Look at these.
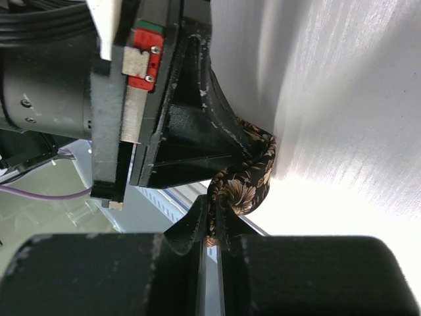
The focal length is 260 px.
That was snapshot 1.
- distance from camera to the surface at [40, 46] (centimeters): 9.1
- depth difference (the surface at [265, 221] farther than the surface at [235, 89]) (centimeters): 6.2
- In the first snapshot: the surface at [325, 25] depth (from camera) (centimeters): 11.8
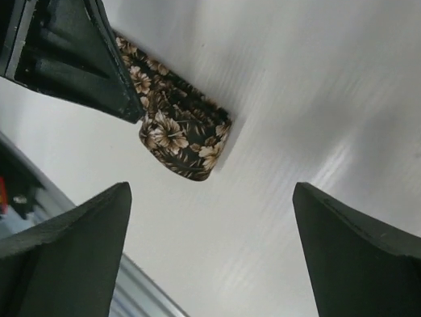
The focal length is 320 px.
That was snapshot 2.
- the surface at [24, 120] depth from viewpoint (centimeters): 43.0
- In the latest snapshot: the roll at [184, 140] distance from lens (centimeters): 25.3
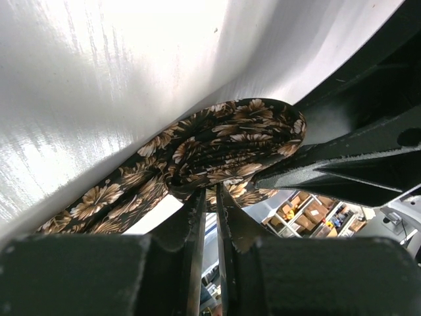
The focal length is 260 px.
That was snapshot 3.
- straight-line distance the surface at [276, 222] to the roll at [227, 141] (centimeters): 415.1
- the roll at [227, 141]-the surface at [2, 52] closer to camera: surface at [2, 52]
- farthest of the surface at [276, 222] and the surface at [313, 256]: surface at [276, 222]
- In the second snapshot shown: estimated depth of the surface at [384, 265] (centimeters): 7.5
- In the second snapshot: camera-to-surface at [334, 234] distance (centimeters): 10.5
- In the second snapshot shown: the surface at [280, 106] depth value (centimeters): 25.3
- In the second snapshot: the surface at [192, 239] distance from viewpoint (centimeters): 30.6
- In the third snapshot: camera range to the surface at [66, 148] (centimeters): 9.3
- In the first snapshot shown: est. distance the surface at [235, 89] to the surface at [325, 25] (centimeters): 7.7
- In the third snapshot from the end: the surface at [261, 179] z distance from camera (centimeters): 16.2
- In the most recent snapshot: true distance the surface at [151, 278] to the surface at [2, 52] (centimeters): 6.4
